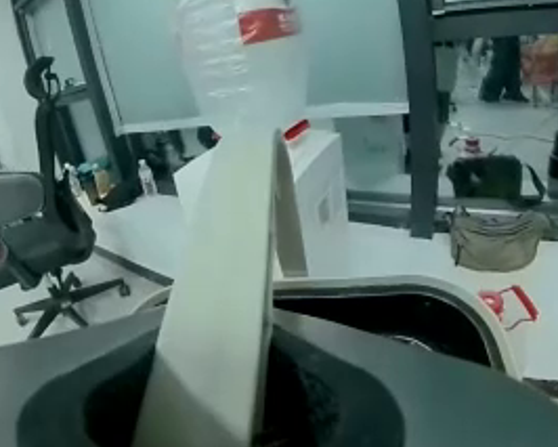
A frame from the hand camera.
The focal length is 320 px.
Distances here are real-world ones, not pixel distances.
**How far is point 49,328 located from point 112,74?**
Around 1.45 m.

**camera to point 139,286 distance pls**
Around 1.65 m.

**I'm wondering how far point 126,78 is from point 26,87.**
Around 0.68 m.

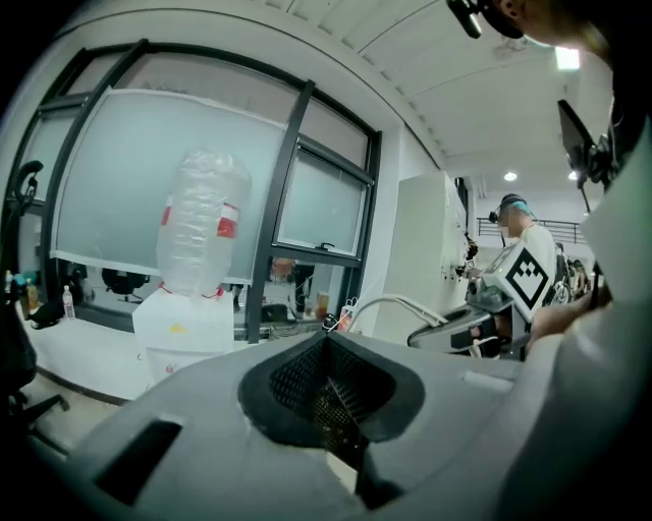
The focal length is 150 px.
**How far is point 256,329 located from point 281,219?**
Around 0.79 m.

**camera to point 201,230 distance pls**
Around 0.35 m.

**I'm wondering how far point 350,147 is from point 361,128.**
Around 0.34 m.

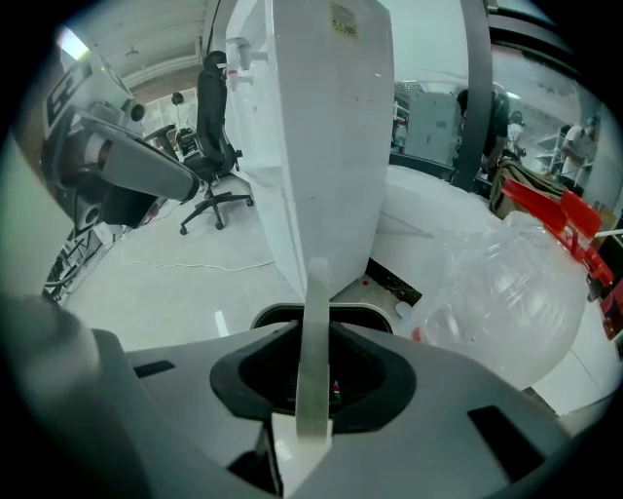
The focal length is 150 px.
**How far is point 332,259 located from point 395,275?**
Around 0.27 m.

**camera to point 247,303 distance pls**
Around 0.56 m.

**I'm wondering how far point 378,293 is from point 247,303.**
Around 0.53 m.

